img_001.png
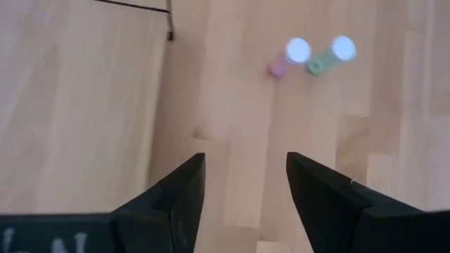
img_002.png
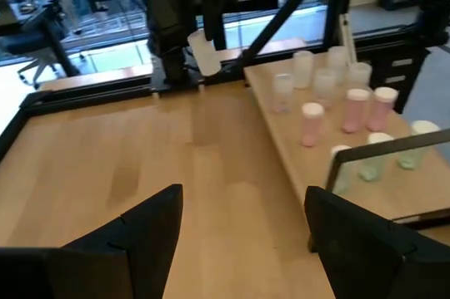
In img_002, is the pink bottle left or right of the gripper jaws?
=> right
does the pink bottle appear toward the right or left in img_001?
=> right
